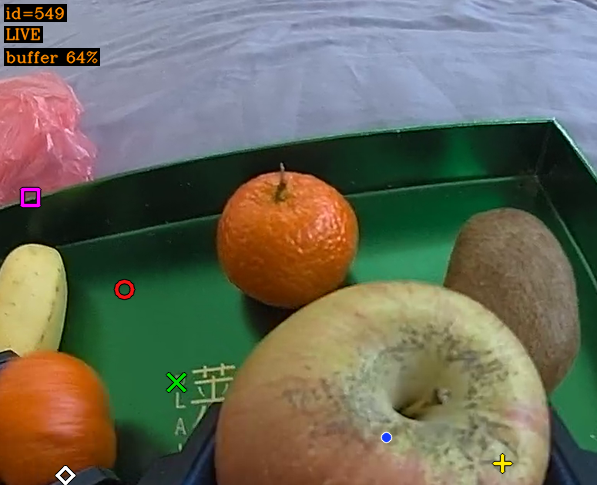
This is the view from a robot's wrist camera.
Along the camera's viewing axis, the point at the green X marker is 153mm out.
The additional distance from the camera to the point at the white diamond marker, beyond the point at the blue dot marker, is 29mm.
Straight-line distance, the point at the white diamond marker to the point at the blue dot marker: 86mm.
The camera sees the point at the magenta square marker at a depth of 192mm.
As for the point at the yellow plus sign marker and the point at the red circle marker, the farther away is the point at the red circle marker.
